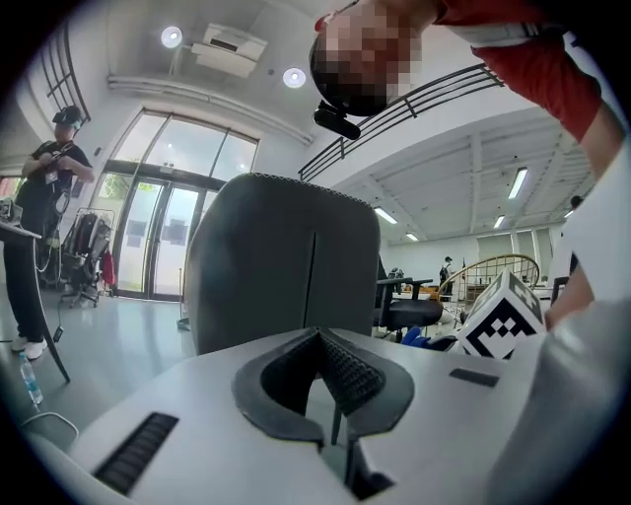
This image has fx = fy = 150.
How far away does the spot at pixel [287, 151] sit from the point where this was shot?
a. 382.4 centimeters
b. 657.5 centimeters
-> a. 382.4 centimeters
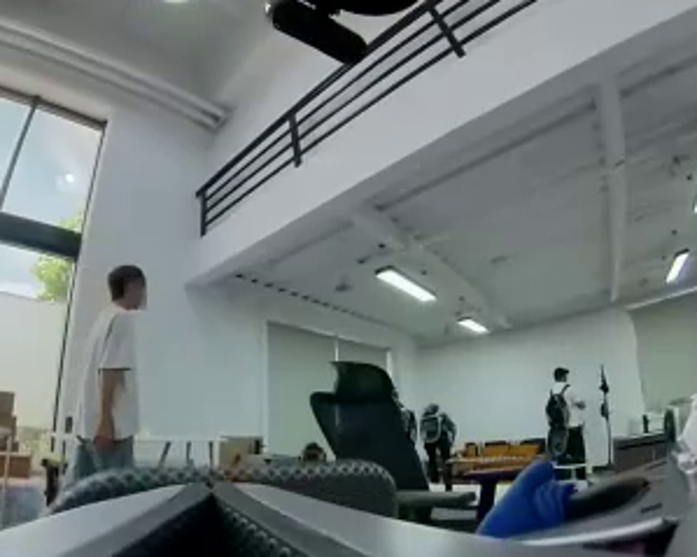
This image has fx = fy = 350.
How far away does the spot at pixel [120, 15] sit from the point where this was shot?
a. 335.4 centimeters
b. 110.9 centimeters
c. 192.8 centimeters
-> a. 335.4 centimeters
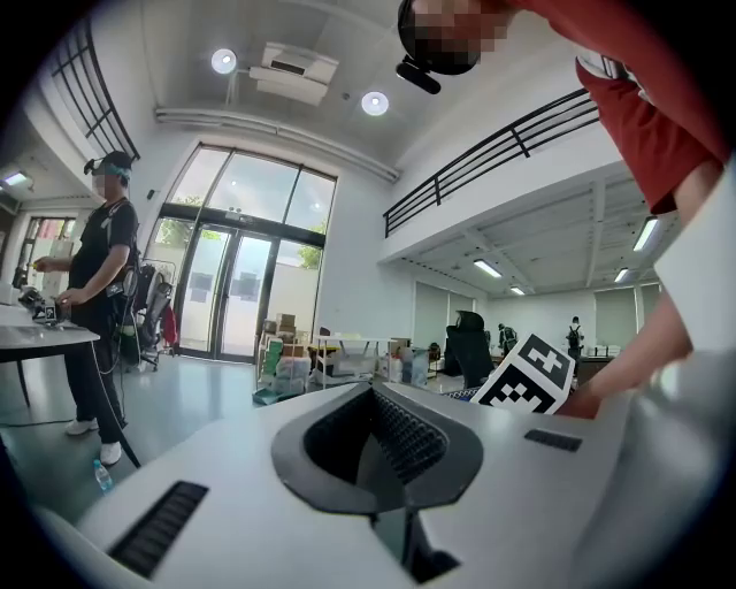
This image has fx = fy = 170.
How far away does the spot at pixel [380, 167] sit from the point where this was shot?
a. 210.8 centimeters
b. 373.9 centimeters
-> b. 373.9 centimeters
